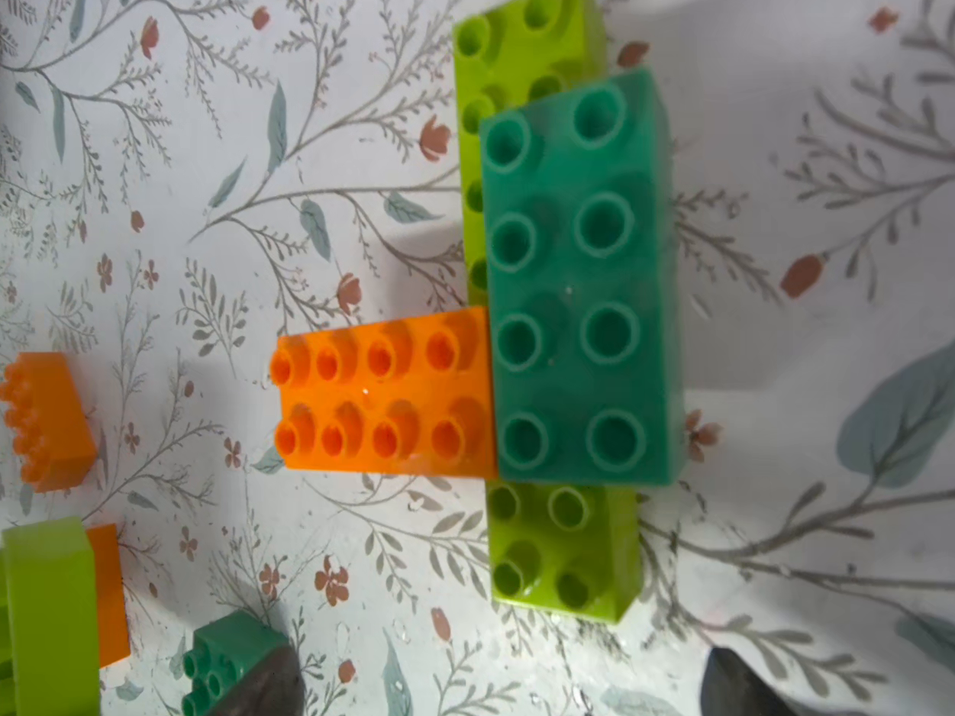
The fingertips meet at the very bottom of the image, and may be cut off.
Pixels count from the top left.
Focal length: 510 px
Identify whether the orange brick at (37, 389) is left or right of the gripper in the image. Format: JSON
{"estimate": "left"}
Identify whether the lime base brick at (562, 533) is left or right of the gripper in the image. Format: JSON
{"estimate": "right"}
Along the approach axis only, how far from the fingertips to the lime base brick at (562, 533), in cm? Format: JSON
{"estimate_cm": 2.4}
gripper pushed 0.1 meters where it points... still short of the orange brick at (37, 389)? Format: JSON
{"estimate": true}
